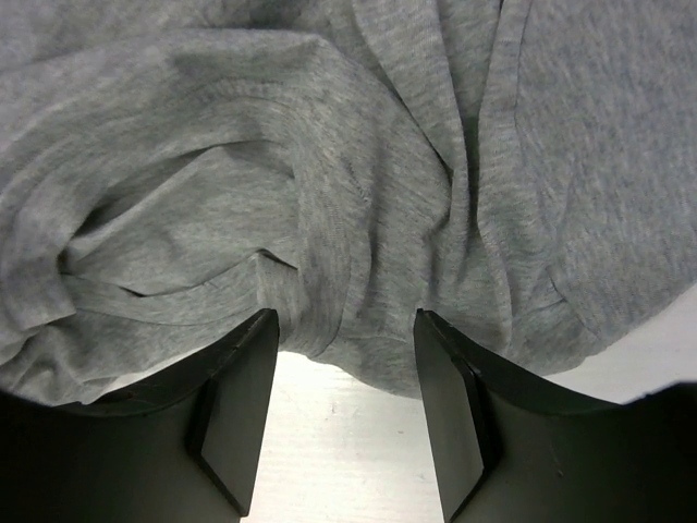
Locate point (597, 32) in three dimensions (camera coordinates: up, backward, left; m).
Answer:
(0.071, -0.132, -0.079)

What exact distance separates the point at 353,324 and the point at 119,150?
104 mm

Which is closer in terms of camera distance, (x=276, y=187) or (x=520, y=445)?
(x=520, y=445)

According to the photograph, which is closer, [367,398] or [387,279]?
[387,279]

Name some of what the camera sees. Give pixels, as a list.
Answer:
- t-shirt (328, 163)

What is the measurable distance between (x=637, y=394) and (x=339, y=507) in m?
0.145

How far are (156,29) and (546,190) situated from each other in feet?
0.452

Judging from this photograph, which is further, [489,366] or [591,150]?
[591,150]

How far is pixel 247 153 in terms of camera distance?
15.6 centimetres

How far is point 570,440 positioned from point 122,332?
0.664 feet

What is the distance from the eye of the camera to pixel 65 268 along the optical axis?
7.07 inches

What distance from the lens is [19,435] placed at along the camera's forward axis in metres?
0.038

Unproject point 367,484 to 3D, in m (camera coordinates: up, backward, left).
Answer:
(-0.108, -0.206, -0.011)

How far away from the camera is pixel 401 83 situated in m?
0.134

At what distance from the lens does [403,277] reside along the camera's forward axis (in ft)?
0.505

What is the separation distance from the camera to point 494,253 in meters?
0.143

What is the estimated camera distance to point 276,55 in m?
0.134

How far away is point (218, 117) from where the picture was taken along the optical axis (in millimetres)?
149
